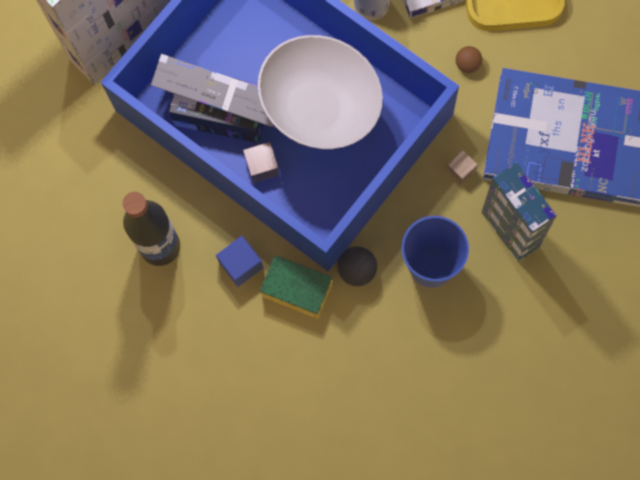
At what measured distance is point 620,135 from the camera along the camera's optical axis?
195.7 cm

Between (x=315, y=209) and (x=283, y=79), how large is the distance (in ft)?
0.641

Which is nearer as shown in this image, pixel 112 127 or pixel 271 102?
pixel 271 102

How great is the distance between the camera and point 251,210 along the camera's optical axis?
1.951 meters

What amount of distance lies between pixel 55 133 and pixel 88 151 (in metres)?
0.058

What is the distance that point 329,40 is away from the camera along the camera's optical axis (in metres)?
1.913

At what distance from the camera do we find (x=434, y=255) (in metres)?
1.950

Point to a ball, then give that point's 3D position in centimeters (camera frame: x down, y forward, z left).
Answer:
(468, 59), at (-26.3, 198.4, -21.6)

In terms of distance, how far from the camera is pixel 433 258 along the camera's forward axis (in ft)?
6.394

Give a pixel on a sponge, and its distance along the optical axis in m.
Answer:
(296,286), 1.909 m

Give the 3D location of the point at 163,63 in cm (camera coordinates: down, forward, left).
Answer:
(-25.0, 193.1, 22.2)

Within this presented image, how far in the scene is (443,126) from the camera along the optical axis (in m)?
1.996

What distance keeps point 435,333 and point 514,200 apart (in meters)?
0.248

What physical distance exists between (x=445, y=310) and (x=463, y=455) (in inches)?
8.07

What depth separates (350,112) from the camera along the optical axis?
192.1 centimetres

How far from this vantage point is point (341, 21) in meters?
1.955

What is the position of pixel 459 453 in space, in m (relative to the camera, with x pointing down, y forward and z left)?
(0.295, 1.885, -0.193)
